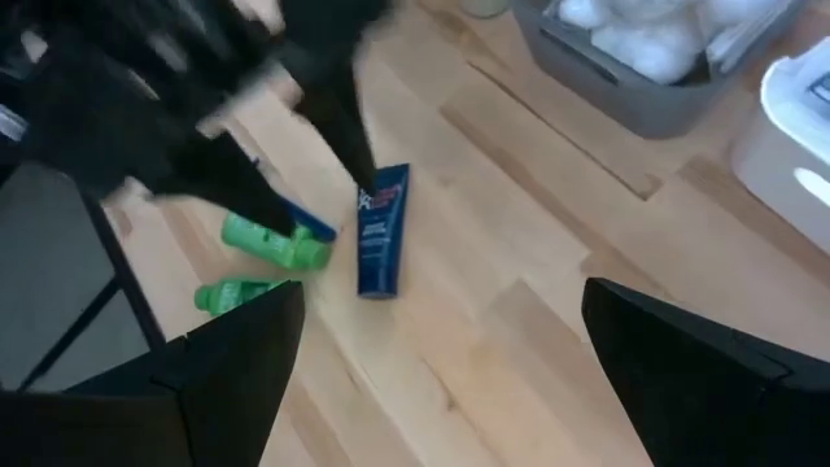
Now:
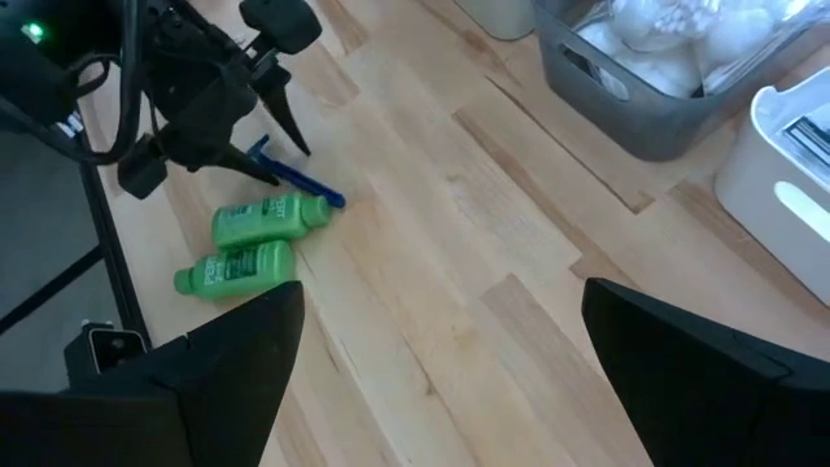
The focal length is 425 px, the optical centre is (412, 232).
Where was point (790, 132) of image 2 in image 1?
[814, 90]
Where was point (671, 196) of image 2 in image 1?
[681, 176]
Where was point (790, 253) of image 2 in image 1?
[819, 232]
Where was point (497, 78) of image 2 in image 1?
[480, 63]
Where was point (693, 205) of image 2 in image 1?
[706, 184]
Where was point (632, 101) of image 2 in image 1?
[625, 87]
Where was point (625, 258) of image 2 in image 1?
[637, 251]
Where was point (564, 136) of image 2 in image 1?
[560, 121]
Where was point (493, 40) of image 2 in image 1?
[470, 19]
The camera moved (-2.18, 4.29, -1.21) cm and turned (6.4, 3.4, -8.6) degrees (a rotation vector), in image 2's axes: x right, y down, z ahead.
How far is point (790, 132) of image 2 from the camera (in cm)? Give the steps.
Match in image 1: (814, 90)
Lens distortion: small
With the camera's turn undone = (814, 90) rotated by (-6.4, -3.4, 8.6) degrees = (773, 201)
Shift in y = 201 - 132 = 69 px
Pixels from centre = 201 - 232 = -31 px
Depth = (focal length * move down - pixels from centre * move ahead) / shift = (425 * 4.29 - (-31) * (-1.21)) / 69 = (1823.25 - 37.51) / 69 = 1785.74 / 69 = 25.9 cm
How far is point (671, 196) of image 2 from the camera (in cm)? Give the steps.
Match in image 1: (681, 176)
Lens distortion: small
With the camera's turn undone = (681, 176) rotated by (-6.4, -3.4, 8.6) degrees = (648, 262)
Shift in y = 262 - 196 = 66 px
Pixels from centre = 262 - 232 = 30 px
Depth = (focal length * move down - pixels from centre * move ahead) / shift = (425 * 4.29 - 30 * (-1.21)) / 66 = (1823.25 - (-36.3)) / 66 = 1859.55 / 66 = 28.2 cm
